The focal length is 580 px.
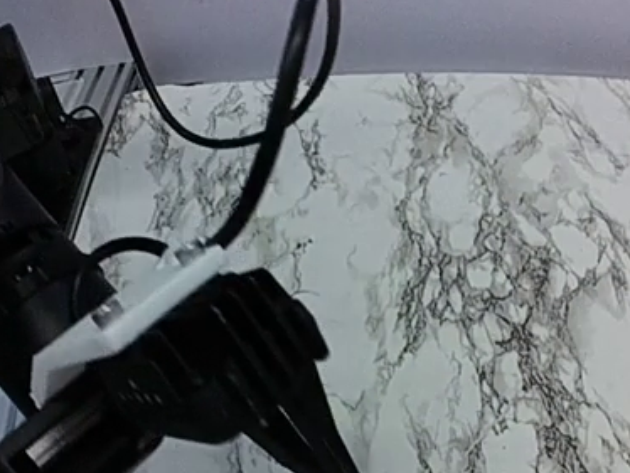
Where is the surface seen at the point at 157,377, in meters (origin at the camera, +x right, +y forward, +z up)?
(-0.029, 0.101, -0.025)

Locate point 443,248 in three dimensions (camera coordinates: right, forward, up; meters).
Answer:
(0.109, 0.485, -0.009)

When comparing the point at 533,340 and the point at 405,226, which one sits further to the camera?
the point at 405,226

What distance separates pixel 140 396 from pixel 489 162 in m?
0.498

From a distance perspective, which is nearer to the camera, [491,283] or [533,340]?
[533,340]

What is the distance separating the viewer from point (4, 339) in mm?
171

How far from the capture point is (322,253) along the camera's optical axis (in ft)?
1.609

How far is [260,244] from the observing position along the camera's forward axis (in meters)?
0.501

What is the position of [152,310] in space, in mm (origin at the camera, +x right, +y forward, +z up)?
(-30, 104, -13)

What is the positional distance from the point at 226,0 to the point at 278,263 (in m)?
0.355

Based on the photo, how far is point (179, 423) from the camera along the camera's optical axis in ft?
0.355

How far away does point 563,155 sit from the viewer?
1.816 feet

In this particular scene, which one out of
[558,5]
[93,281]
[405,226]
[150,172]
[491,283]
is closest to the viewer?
[93,281]

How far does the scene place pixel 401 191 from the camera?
1.746ft

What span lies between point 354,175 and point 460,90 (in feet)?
0.610

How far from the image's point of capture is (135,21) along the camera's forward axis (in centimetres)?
66.6

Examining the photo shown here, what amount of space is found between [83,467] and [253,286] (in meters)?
0.090

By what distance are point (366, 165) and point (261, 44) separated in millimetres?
251

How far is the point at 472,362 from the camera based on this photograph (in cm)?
41.5

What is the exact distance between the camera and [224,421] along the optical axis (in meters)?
0.101

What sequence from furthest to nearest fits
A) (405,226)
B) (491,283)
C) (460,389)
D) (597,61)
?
(597,61)
(405,226)
(491,283)
(460,389)

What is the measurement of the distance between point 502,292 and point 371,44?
1.255ft

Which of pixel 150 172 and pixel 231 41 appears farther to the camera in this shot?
pixel 231 41
